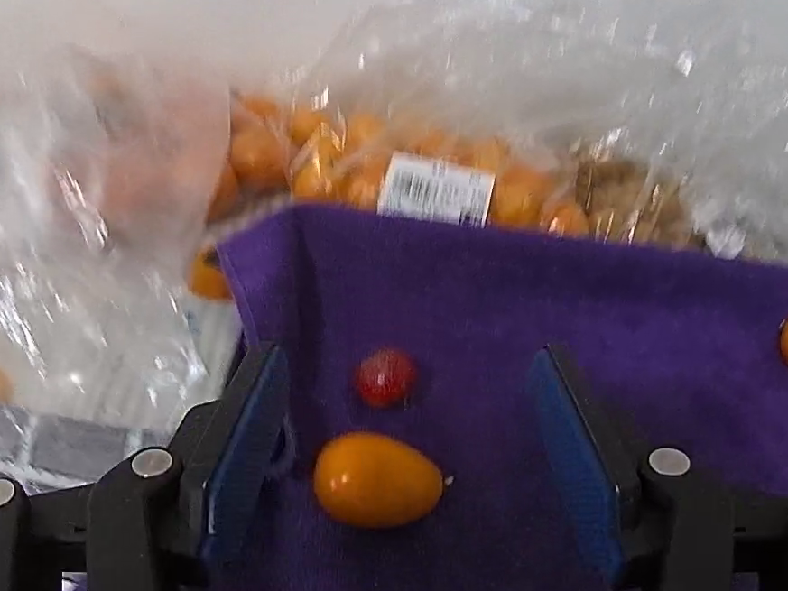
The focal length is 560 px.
### how far the purple towel near (510, 309) from the small red fruit near (385, 377)
About 8.0 centimetres.

### Edge to edge, how wide is the small red fruit near (385, 377)?
About 2.3 centimetres.

### Nearer to camera: the egg-shaped orange fruit near (376, 481), or the small red fruit near (385, 377)?
The egg-shaped orange fruit.

